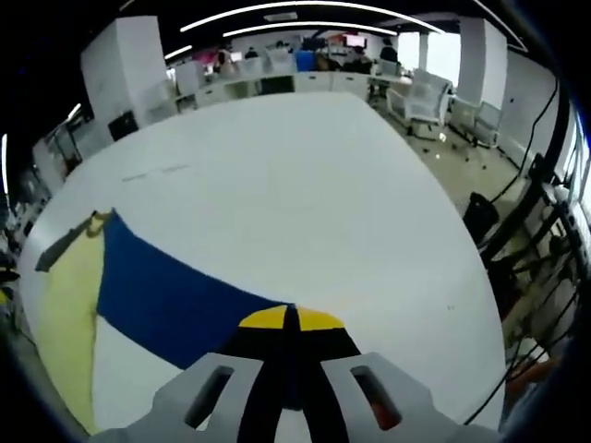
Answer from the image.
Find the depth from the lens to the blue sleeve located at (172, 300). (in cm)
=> 17.3 cm
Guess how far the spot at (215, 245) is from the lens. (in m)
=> 0.224 m
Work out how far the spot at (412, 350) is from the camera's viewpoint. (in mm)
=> 123 mm
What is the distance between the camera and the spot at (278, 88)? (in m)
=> 2.599 m
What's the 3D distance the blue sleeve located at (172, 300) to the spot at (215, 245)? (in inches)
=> 3.4 in
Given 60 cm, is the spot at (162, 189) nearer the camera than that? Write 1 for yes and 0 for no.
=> 1
